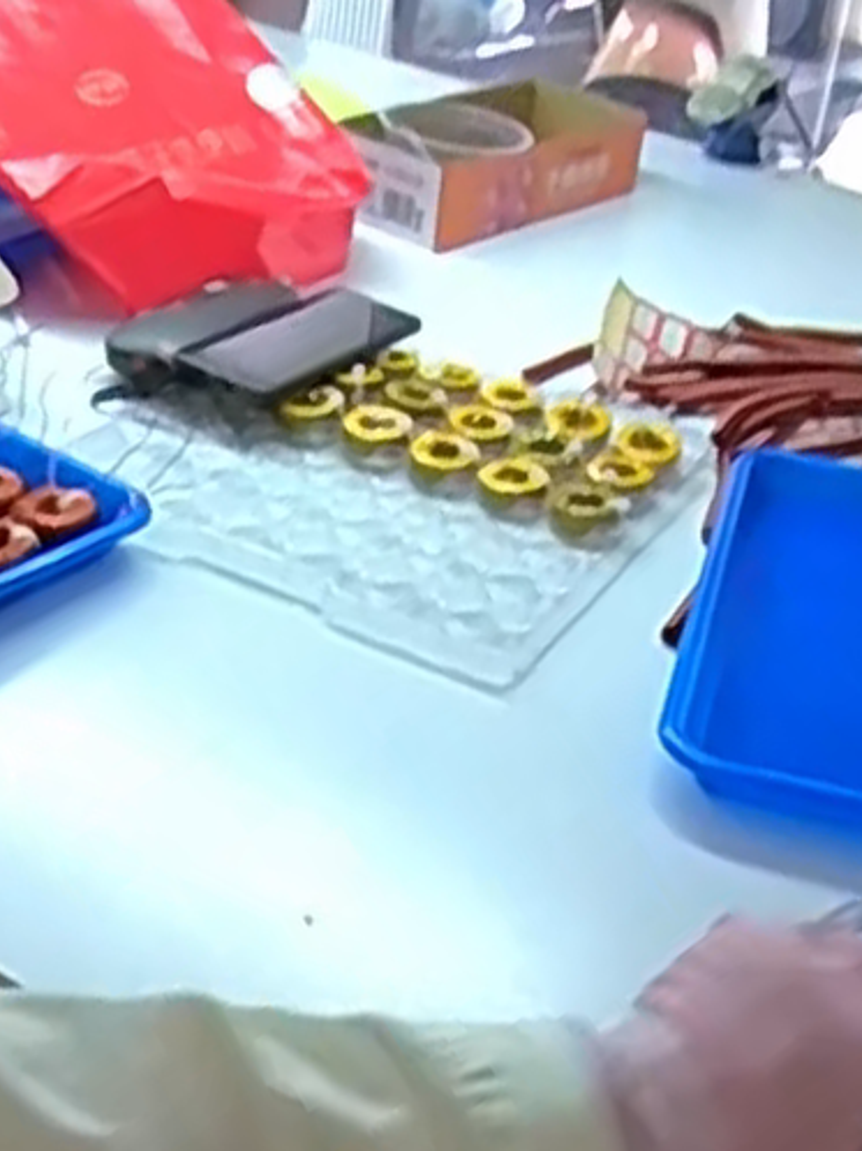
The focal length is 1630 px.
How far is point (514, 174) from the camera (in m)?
1.34
